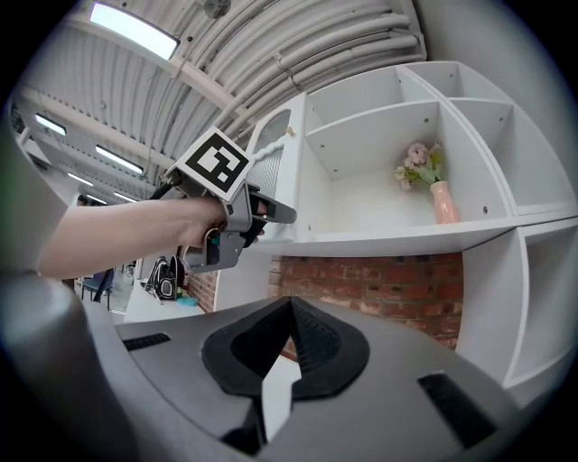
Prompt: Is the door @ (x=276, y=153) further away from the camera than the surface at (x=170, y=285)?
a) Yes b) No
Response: b)

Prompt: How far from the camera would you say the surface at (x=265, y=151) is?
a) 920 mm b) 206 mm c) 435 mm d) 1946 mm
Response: c)

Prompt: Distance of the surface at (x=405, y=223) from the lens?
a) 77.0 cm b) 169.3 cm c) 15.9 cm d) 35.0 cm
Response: d)

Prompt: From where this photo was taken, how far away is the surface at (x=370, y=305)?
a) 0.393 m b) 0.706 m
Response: a)

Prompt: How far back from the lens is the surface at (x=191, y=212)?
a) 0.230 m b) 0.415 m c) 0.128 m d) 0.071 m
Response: c)

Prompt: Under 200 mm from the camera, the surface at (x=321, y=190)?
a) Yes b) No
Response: b)

